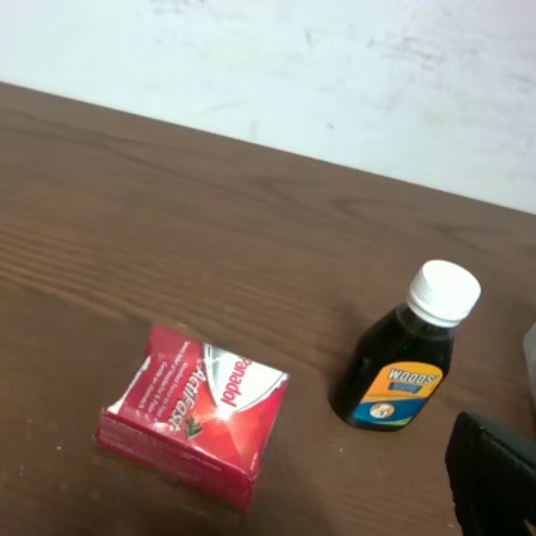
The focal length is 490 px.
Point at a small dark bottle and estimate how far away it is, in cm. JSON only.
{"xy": [398, 371], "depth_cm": 26.2}
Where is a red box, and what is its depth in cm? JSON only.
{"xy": [189, 422], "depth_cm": 24.2}
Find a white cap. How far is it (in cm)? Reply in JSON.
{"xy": [444, 289], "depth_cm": 23.4}
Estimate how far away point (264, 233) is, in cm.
45.1
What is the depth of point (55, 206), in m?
0.434
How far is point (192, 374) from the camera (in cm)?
26.1
